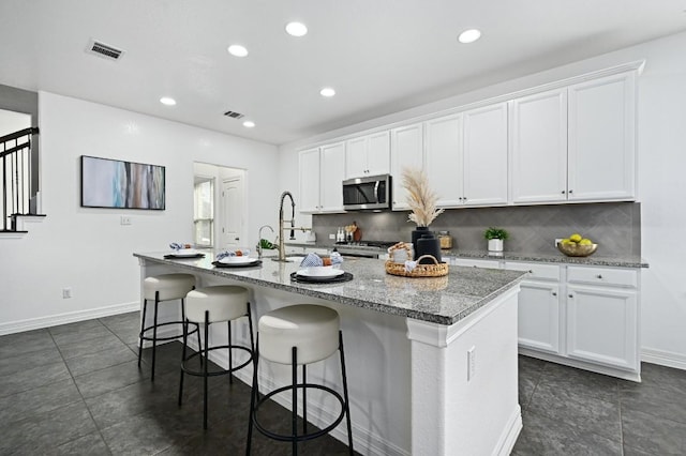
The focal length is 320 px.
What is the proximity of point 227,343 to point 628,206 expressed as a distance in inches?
143

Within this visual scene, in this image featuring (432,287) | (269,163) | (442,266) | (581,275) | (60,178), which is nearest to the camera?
(432,287)

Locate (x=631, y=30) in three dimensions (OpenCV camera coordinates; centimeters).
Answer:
(230, -158, 254)

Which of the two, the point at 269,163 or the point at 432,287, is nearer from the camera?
the point at 432,287

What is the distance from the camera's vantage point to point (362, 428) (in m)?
1.62

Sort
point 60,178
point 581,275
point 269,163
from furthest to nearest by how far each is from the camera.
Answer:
1. point 269,163
2. point 60,178
3. point 581,275

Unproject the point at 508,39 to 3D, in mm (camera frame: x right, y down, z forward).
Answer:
(1364, -1558, 2621)

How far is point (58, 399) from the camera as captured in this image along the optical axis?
6.97ft

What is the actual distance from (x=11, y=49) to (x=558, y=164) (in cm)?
493

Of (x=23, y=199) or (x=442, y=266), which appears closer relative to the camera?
(x=442, y=266)

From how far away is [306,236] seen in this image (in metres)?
5.63

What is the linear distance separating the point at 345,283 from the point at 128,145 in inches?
167

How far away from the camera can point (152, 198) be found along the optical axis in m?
4.46

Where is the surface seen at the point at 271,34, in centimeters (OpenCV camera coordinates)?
(-58, -156, 257)

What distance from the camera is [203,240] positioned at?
729 cm

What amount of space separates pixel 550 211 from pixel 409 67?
198 cm

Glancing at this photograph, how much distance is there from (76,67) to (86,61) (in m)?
0.23

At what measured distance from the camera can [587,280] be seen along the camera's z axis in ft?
8.20

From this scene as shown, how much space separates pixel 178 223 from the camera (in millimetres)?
4754

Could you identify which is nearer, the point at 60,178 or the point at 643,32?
the point at 643,32

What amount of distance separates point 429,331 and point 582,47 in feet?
10.3

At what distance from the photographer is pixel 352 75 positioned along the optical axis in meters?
3.30

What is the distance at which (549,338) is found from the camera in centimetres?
268
